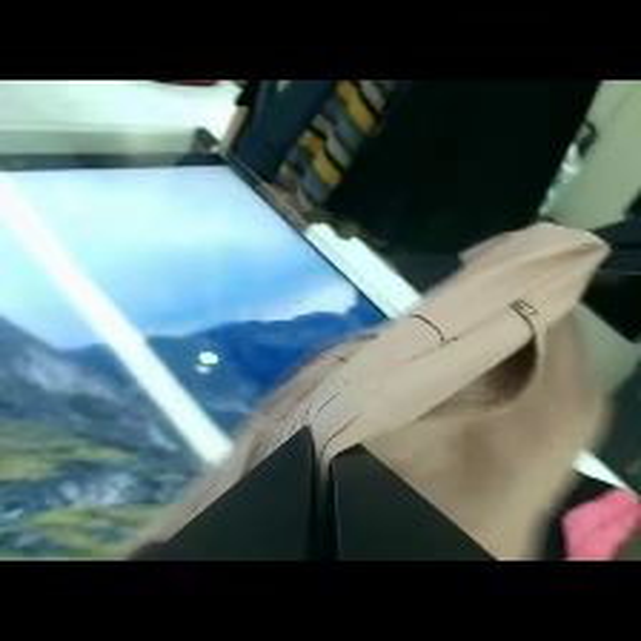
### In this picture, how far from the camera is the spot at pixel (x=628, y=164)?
2.276 m

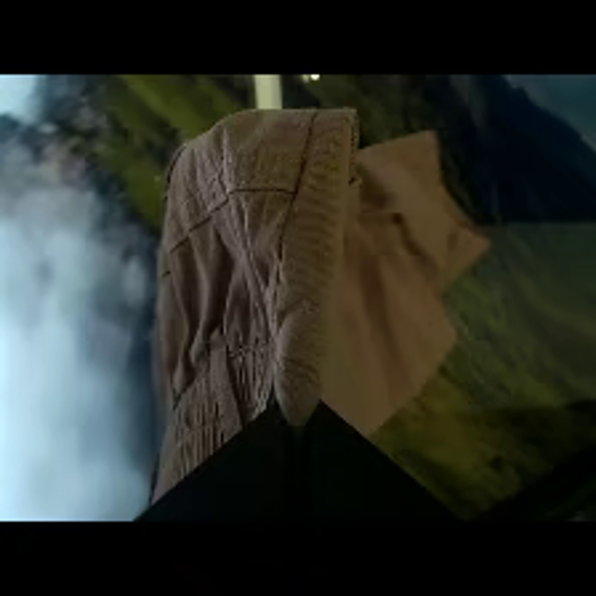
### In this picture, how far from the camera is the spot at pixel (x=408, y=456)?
0.476 m

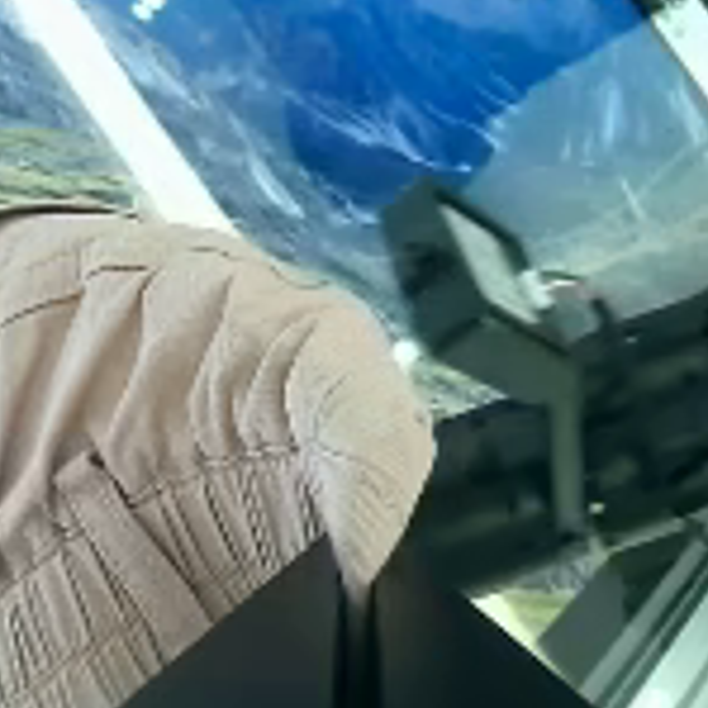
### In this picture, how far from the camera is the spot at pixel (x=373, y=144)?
0.717 m

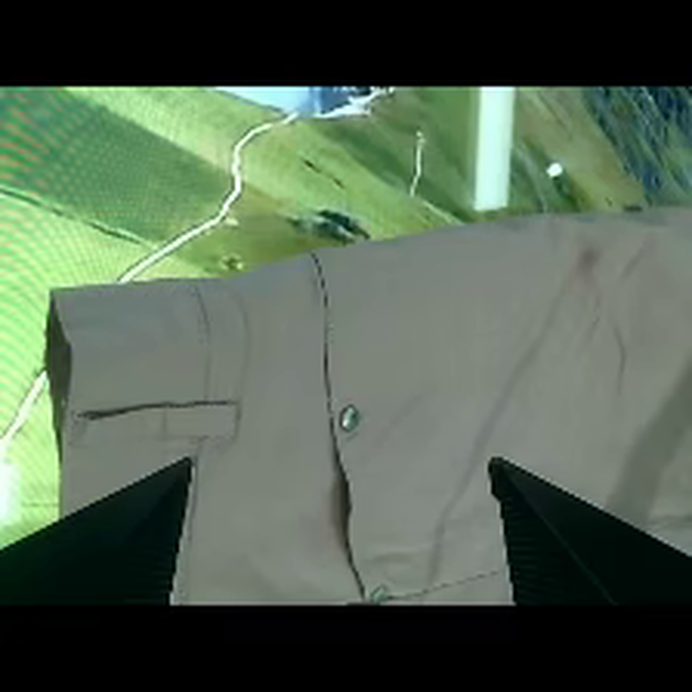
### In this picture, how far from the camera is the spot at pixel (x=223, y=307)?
0.272 m

